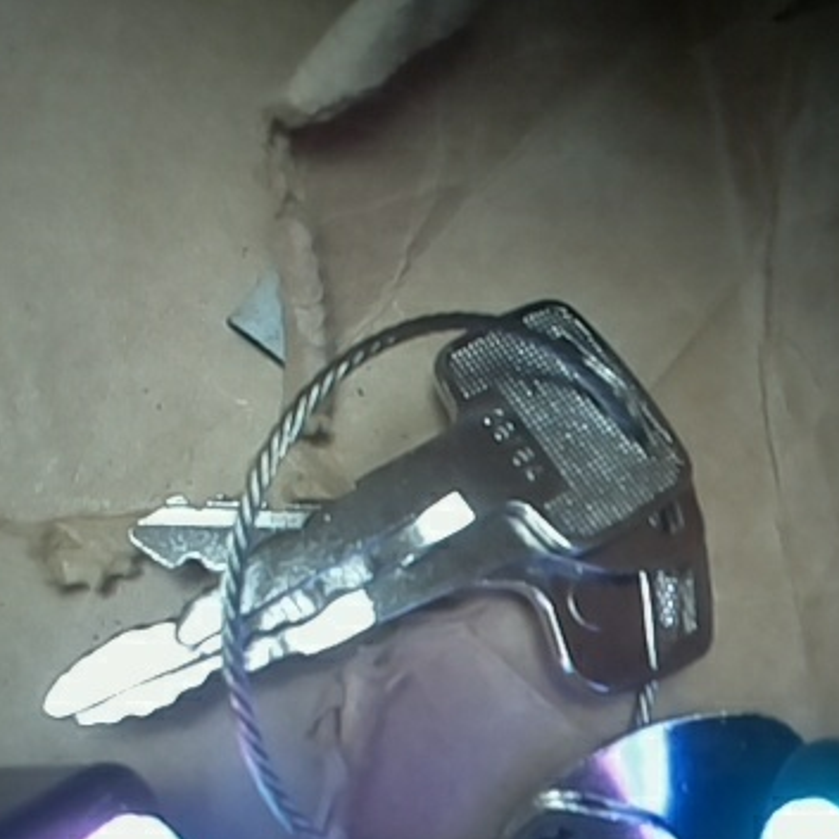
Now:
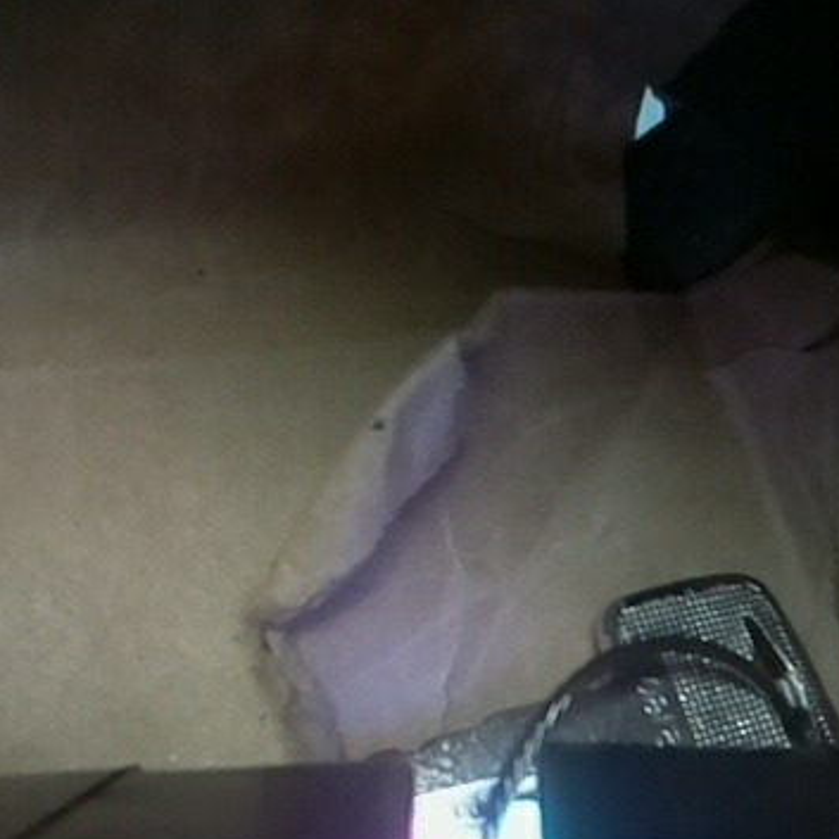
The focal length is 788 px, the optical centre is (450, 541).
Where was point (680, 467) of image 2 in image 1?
[650, 120]
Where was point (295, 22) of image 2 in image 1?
out of view
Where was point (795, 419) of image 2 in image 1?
[759, 90]
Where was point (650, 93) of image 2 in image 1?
out of view
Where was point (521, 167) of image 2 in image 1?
out of view
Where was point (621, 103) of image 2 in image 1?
out of view
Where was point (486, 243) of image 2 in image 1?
out of view
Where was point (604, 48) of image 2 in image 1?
out of view
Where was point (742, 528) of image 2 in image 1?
[695, 185]
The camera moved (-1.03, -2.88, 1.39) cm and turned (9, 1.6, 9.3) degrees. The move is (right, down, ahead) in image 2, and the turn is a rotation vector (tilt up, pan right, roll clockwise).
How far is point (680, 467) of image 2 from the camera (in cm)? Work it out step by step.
Same point in image 1: (650, 120)
Lens distortion: too large to triangulate
Depth by eye ≈ 8.0 cm
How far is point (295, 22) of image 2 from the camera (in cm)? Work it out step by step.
Same point in image 1: out of view, so can't triangulate
Depth by eye ≈ 7.1 cm
